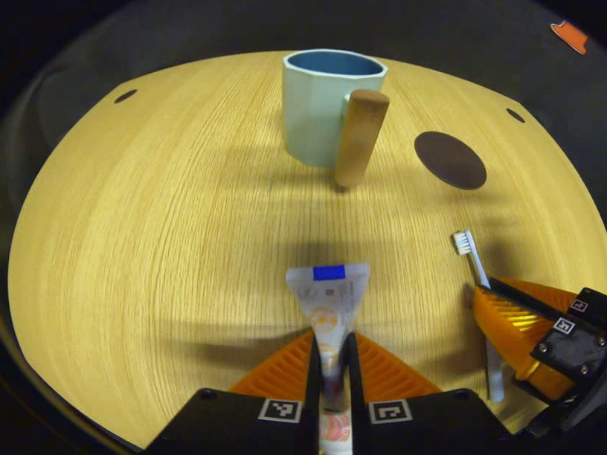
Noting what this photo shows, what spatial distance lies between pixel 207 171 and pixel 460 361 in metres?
0.293

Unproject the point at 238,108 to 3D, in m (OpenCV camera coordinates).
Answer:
(-0.086, -0.171, 0.261)

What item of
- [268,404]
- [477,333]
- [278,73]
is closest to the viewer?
[268,404]

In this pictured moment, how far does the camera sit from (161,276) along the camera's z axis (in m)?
0.162

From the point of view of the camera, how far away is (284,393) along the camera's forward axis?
0.256 feet

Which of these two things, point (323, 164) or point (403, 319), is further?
point (323, 164)

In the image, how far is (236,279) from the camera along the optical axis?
0.163 m

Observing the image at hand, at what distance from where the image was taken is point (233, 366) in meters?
0.133

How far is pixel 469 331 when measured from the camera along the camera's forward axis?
140mm

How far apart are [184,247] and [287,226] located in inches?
3.42

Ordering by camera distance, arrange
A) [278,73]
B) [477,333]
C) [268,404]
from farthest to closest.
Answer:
[278,73] → [477,333] → [268,404]

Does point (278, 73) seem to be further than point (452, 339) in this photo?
Yes

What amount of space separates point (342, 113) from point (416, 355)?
0.208m

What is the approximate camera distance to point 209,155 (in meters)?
0.223

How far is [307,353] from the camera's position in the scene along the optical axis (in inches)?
4.47

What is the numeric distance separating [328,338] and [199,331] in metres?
0.092

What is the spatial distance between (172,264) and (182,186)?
0.282ft

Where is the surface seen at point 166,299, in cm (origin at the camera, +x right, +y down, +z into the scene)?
(-10.7, 6.1, 15.4)

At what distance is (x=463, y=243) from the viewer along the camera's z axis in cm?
17.0

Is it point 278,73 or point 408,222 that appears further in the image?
point 278,73

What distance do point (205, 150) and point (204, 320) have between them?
0.613ft

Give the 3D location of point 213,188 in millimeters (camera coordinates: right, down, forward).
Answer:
(-81, -40, 202)

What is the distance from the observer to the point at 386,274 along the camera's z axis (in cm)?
16.6
